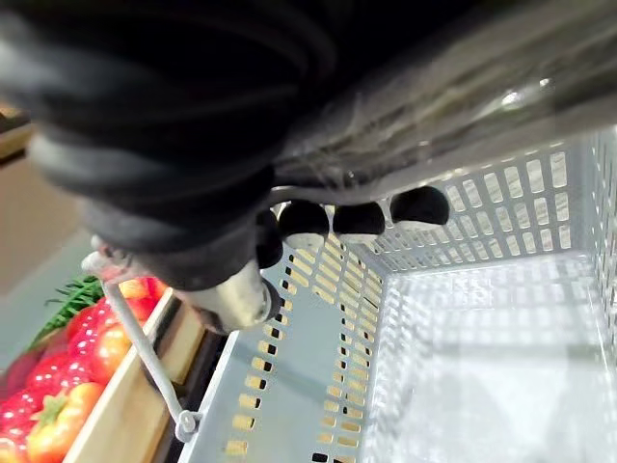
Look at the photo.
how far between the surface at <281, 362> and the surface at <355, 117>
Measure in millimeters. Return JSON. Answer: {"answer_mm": 216}
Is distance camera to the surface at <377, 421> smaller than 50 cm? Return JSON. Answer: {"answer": true}
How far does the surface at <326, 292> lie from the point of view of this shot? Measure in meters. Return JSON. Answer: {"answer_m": 0.303}
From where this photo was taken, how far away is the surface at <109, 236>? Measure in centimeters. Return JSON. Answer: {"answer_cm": 6.1}
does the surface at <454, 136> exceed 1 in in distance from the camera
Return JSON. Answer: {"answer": true}
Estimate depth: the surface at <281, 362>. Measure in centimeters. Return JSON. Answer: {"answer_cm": 23.8}
